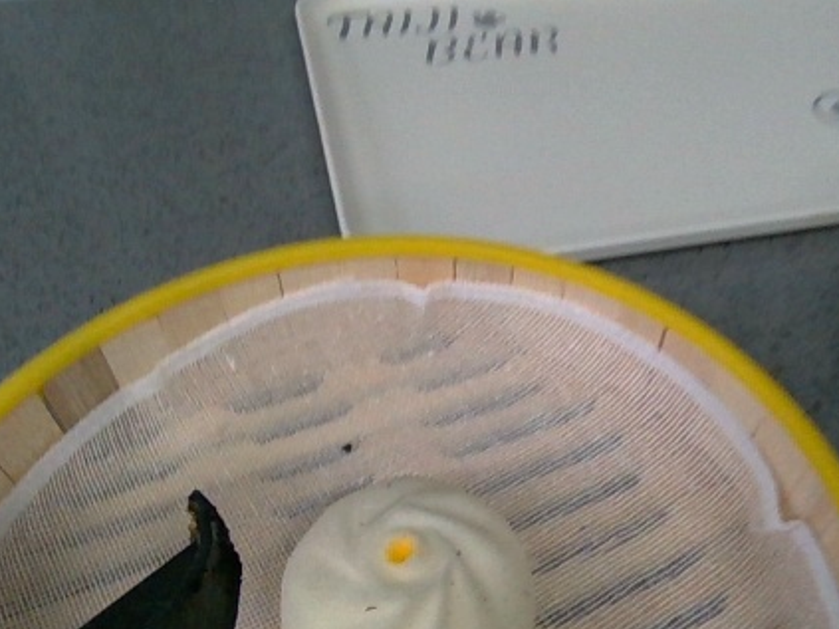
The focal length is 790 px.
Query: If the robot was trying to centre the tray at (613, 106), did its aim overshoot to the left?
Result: yes
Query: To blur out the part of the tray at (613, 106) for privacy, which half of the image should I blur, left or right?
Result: right
